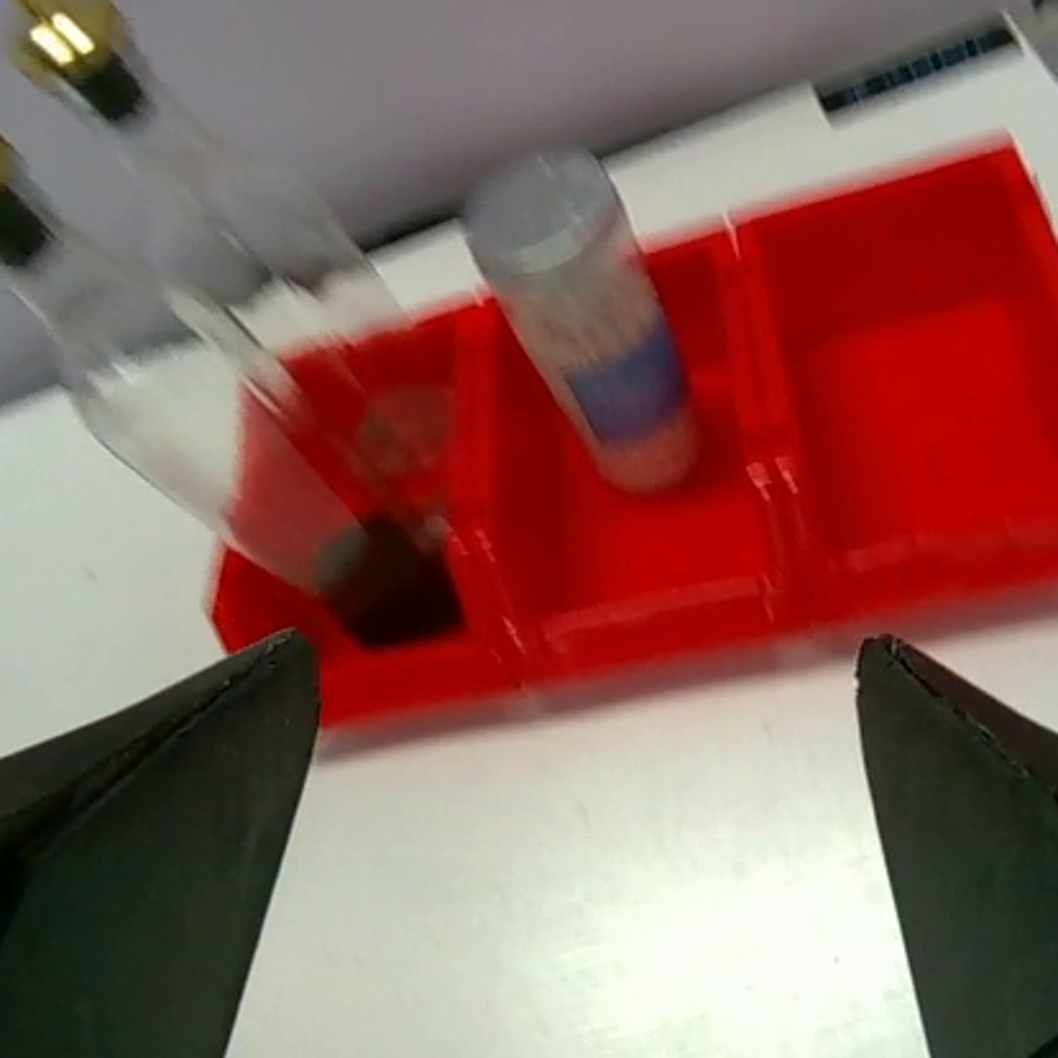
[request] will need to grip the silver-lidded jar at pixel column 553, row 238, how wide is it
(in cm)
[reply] 5.5
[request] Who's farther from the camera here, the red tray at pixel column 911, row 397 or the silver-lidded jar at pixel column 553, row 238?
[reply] red tray
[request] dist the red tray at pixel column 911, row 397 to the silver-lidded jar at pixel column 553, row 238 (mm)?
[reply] 185
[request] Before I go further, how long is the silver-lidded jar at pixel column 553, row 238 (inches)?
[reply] 6.1
